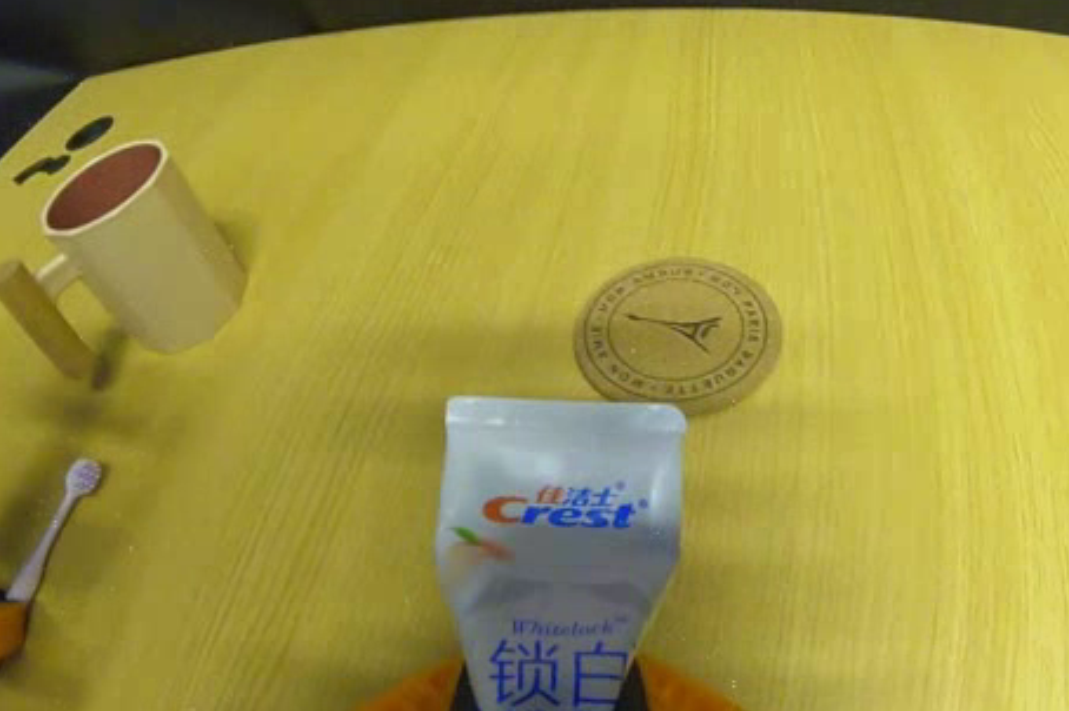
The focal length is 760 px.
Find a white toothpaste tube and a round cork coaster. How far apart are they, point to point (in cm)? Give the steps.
White toothpaste tube: at (552, 500), depth: about 13.0 cm
Round cork coaster: at (676, 323), depth: about 34.1 cm
Gap across the image: about 7.7 cm
Depth gap = 34.1 - 13.0 = 21.1 cm
Total distance = sqrt(gap across the image^2 + depth gap^2) = sqrt(7.7^2 + 21.1^2) = 22.5 cm
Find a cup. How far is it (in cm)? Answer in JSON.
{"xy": [133, 234], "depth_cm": 33.0}
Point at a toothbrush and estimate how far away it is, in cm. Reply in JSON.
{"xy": [81, 476], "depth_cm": 33.8}
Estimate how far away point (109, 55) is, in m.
0.656
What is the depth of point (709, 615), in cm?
24.9
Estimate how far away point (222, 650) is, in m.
0.270
